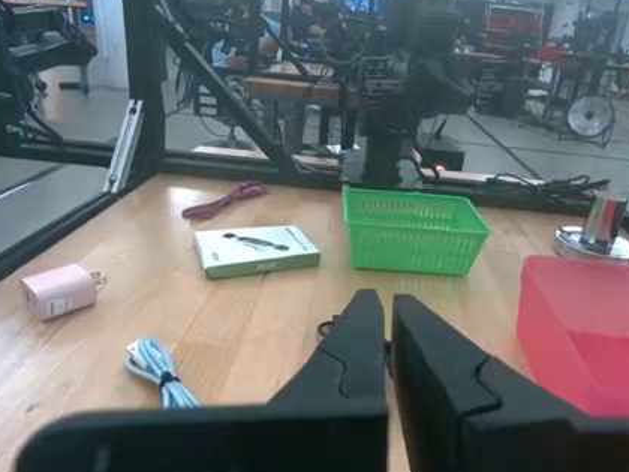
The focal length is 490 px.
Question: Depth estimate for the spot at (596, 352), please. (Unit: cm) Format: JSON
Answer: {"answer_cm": 39.5}

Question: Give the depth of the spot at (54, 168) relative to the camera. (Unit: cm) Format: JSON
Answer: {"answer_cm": 78.8}

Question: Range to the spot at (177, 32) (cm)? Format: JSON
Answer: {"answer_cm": 68.9}

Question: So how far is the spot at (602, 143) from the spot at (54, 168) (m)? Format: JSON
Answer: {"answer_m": 4.413}

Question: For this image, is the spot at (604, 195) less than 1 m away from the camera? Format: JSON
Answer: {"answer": true}

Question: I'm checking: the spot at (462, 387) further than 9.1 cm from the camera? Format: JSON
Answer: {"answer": false}

